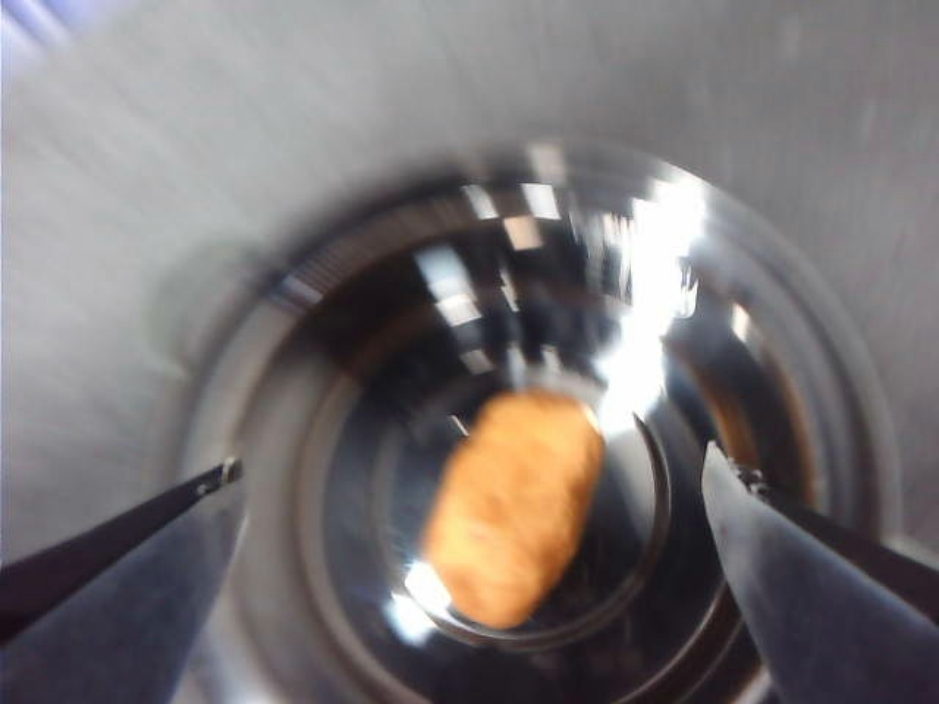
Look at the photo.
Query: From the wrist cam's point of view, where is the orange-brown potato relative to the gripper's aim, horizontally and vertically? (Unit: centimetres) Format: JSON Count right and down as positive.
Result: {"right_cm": 0.8, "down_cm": 7.1}
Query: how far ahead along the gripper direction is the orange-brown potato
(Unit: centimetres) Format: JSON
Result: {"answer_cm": 8.0}
